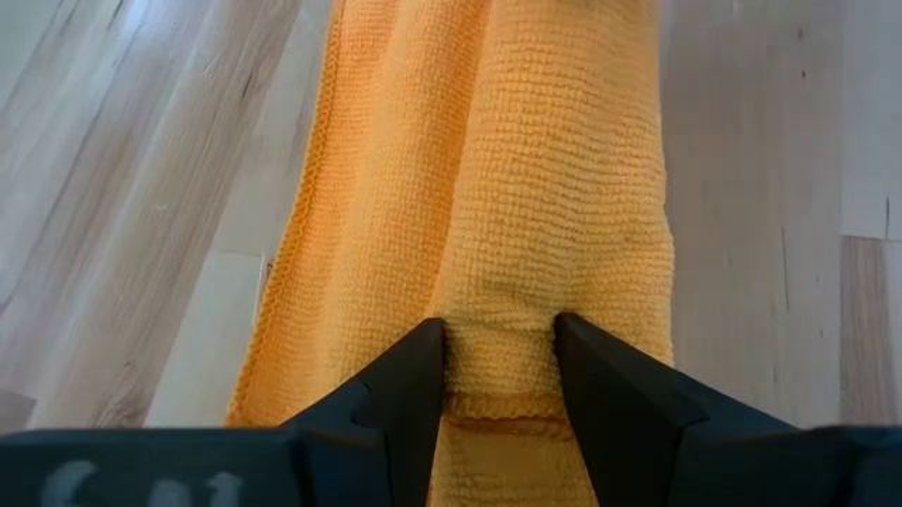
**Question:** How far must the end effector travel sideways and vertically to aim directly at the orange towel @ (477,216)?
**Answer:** 0.2 in to the left and 1.1 in up

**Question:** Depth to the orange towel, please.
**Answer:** 4.1 in

